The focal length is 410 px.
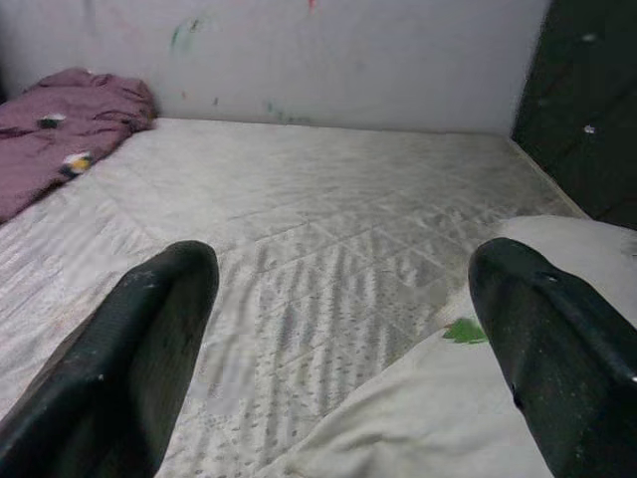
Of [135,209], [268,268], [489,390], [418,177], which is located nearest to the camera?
[489,390]

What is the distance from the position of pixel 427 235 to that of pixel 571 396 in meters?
0.79

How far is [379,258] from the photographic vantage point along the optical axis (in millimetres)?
758

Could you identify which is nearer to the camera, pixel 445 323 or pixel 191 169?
pixel 445 323

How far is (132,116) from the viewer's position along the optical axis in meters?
1.26

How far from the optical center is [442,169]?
1106 millimetres

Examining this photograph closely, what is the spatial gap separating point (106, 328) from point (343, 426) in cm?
37.5

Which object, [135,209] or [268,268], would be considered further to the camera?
[135,209]

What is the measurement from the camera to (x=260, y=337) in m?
0.59

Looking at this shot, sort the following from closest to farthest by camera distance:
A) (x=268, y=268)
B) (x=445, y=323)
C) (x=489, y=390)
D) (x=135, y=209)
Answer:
(x=489, y=390) < (x=445, y=323) < (x=268, y=268) < (x=135, y=209)

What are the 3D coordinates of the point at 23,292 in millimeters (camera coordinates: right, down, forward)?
(-478, 87, 651)

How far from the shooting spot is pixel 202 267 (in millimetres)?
94

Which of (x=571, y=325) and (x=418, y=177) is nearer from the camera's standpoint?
(x=571, y=325)

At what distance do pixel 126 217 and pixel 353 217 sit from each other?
47.9cm

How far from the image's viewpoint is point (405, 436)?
357 mm

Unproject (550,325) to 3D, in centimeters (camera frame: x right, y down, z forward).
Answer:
(3.9, 1.5, 6.9)

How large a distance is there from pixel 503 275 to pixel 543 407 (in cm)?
2.6

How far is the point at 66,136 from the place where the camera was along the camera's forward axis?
113.3cm

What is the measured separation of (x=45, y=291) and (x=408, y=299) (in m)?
0.59

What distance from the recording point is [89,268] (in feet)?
2.32

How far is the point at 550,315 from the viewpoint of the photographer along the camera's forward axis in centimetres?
6.9

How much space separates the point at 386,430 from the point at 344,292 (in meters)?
0.32

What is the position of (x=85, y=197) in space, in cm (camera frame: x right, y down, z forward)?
(-53.6, -9.2, 92.1)
